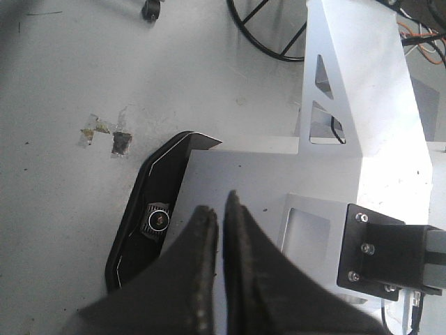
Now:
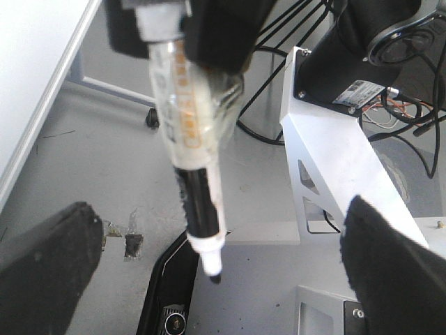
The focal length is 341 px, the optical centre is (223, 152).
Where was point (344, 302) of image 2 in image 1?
[348, 205]
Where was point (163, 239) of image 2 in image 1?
[152, 141]
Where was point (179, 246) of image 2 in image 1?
[168, 150]
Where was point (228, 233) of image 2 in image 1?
[219, 142]
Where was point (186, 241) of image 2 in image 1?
[175, 145]
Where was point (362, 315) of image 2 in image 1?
[365, 220]
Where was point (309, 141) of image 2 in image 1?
[336, 31]
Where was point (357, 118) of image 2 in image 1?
[395, 13]
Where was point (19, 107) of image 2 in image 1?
out of view
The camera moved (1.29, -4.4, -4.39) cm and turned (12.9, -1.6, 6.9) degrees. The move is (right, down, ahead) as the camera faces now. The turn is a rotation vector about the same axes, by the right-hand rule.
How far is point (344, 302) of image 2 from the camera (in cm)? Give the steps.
Match in image 1: (348, 205)
Lens distortion: small
With the camera's turn undone = (348, 205) rotated by (-12.9, 1.6, -6.9) degrees = (377, 271)
Disparity in x = 377 - 344 = 33 px
Pixels from centre = 377 - 223 = 154 px
Depth = (focal length * move right - pixels from centre * move ahead) / disparity = (341 * 1.29 - 154 * (-4.39)) / 33 = (439.89 - (-676.06)) / 33 = 1115.95 / 33 = 33.8 cm
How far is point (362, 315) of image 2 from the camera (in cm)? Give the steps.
Match in image 1: (365, 220)
Lens distortion: small
With the camera's turn undone = (365, 220) rotated by (-12.9, 1.6, -6.9) degrees = (399, 286)
Disparity in x = 399 - 362 = 37 px
Pixels from centre = 399 - 223 = 176 px
Depth = (focal length * move right - pixels from centre * move ahead) / disparity = (341 * 1.29 - 176 * (-4.39)) / 37 = (439.89 - (-772.64)) / 37 = 1212.53 / 37 = 32.8 cm
